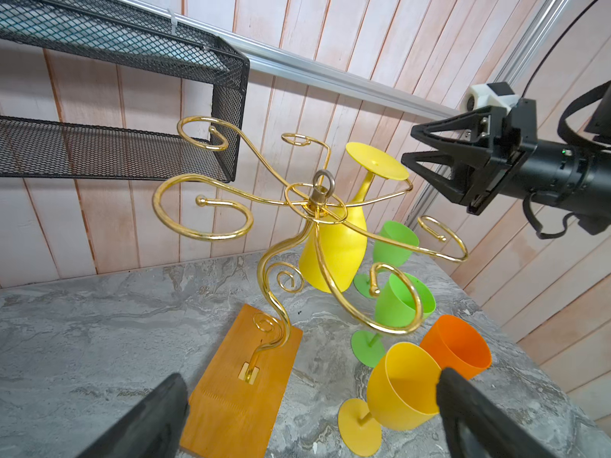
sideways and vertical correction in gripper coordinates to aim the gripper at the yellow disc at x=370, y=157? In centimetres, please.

The in-plane displacement from the gripper axis to the yellow disc at x=370, y=157 amounts to 6.4 centimetres right and 3.2 centimetres up.

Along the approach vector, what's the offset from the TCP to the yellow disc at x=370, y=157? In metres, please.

0.223 metres forward.

